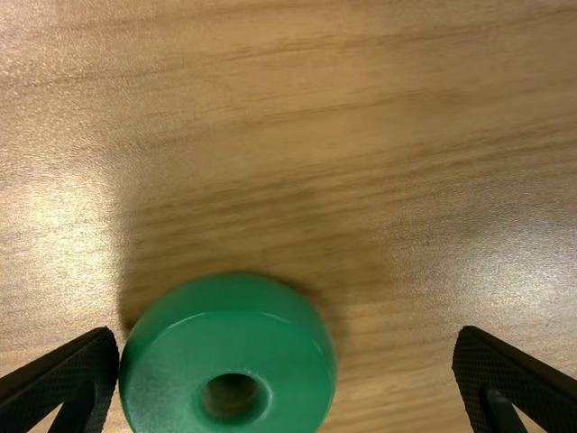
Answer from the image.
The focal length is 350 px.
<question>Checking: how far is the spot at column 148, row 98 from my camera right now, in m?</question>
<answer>0.085 metres</answer>
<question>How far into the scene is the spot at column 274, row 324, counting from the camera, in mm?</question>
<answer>85 millimetres</answer>
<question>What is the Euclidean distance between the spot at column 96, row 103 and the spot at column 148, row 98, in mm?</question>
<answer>13 millimetres</answer>
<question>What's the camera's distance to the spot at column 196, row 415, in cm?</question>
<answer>9.0 centimetres</answer>
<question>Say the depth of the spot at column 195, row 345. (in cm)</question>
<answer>8.4 centimetres</answer>
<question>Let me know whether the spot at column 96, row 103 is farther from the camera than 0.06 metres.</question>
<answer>Yes</answer>
